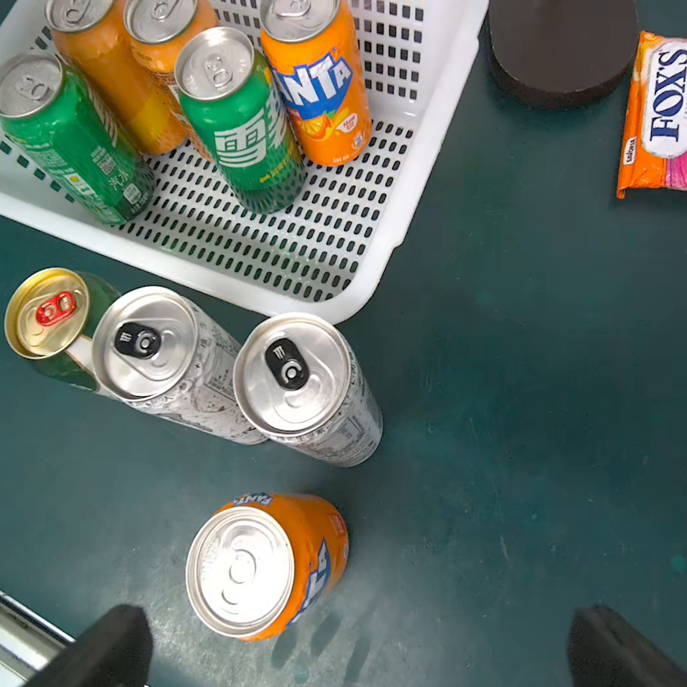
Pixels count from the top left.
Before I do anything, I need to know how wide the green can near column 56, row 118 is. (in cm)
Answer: 6.5
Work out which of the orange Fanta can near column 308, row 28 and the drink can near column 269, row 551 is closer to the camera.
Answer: drink can
